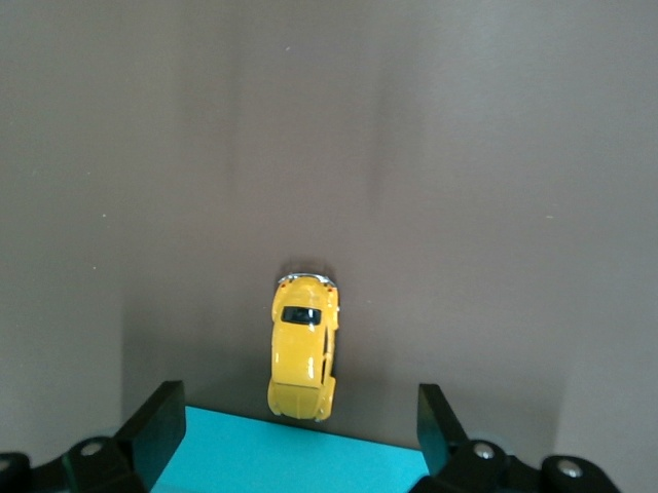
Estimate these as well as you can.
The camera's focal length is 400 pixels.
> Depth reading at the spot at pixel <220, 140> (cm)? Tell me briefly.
About 27.7 centimeters from the camera.
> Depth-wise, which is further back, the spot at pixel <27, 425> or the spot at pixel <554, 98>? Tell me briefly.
That's the spot at pixel <27, 425>.
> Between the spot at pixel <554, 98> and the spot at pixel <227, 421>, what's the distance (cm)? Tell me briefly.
roughly 32.7 centimeters
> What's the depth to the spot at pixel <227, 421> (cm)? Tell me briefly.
That's 31.2 centimeters.
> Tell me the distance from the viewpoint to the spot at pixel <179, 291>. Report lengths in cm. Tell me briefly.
That's 30.1 centimeters.
